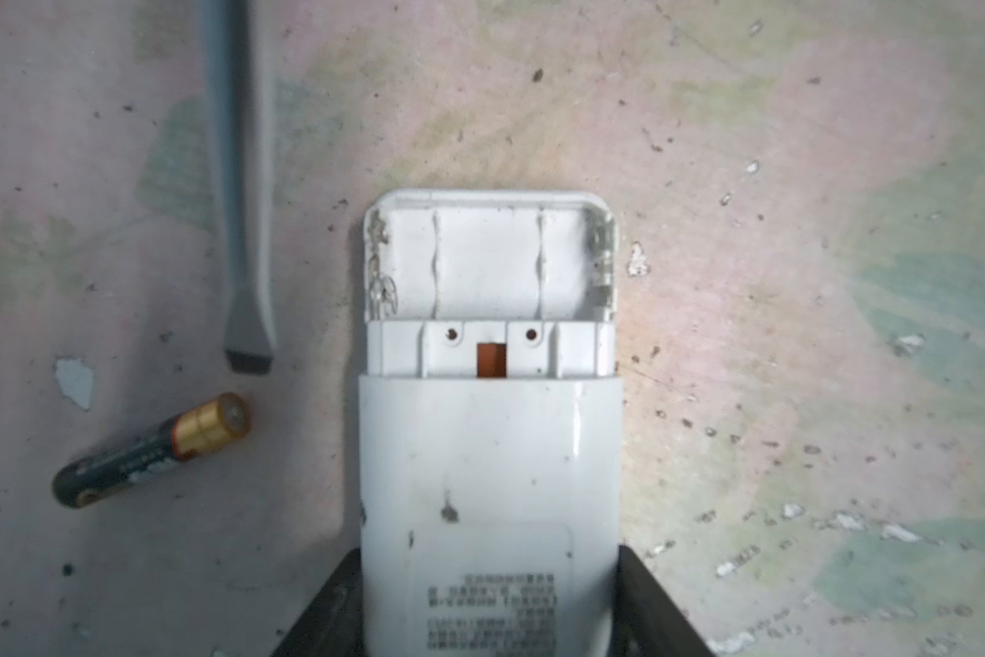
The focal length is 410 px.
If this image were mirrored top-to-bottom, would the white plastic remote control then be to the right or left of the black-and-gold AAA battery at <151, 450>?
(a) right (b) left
(a)
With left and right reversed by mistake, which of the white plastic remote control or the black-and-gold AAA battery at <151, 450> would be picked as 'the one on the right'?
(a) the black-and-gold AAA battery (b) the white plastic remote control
(a)
